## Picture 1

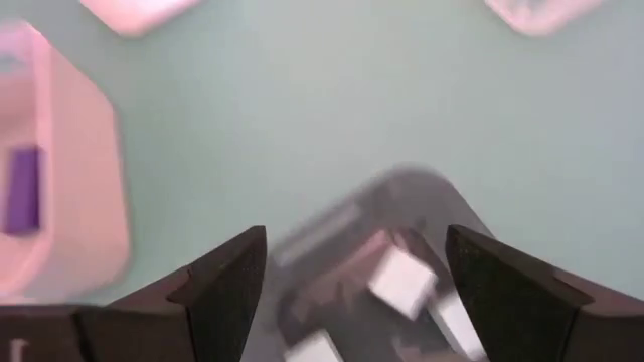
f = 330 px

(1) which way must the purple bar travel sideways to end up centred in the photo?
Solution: right
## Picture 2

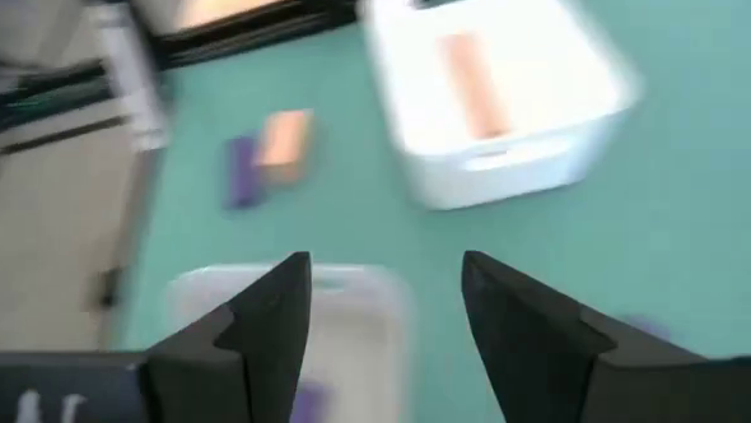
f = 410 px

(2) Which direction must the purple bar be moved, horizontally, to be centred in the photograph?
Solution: right
